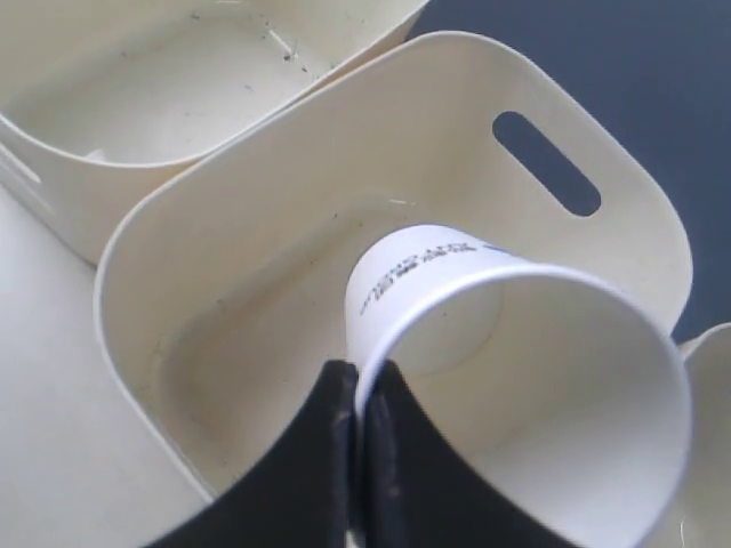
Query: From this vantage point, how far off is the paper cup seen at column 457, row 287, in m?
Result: about 0.107 meters
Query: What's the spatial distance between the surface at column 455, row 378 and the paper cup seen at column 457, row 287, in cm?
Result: about 8.6 centimeters
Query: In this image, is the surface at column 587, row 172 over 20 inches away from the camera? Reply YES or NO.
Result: NO
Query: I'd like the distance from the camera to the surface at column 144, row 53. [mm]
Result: about 392 millimeters
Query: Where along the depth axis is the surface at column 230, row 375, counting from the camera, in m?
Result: about 0.321 meters
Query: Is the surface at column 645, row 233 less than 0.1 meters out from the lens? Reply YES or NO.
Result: NO
